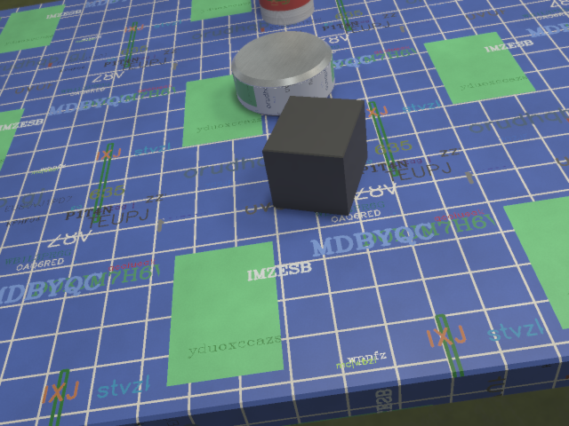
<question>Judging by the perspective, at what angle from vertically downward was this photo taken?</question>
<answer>About 47 deg</answer>
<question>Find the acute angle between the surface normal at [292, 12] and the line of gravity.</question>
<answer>About 89 deg</answer>
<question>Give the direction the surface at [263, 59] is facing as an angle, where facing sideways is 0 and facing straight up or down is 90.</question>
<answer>About 90 deg</answer>
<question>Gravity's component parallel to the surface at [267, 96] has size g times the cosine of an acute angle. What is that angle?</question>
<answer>About 0 deg</answer>
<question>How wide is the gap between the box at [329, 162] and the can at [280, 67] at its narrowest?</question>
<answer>About 5 centimeters</answer>
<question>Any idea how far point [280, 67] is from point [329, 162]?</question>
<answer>About 15 centimeters</answer>
